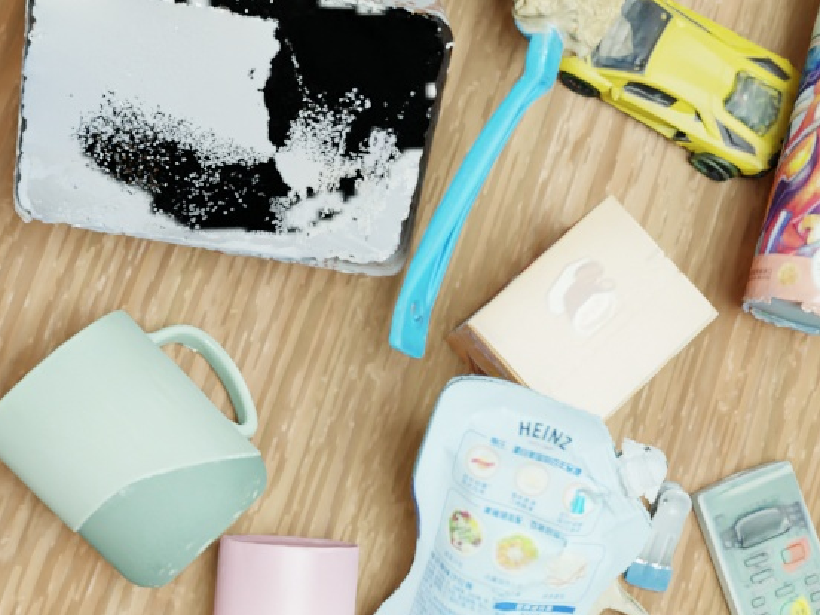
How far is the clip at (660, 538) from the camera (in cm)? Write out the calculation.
Edge pixels: (684, 489), (642, 589)
Physical size ~ 5.6 cm
Apparent size = sqrt((684 - 642)**2 + (589 - 489)**2) = 108 px
Focal length ~ 1360 px
Distance from the camera = focal length * physical size / apparent size = 1360 * 5.6 / 108 = 70.5 cm
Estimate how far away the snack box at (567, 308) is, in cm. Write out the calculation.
Edge pixels: (476, 371), (640, 223)
Physical size ~ 10.7 cm
Apparent size = sqrt((640 - 476)**2 + (371 - 223)**2) = 221 px
Distance from the camera = focal length * physical size / apparent size = 1360 * 10.7 / 221 = 65.8 cm
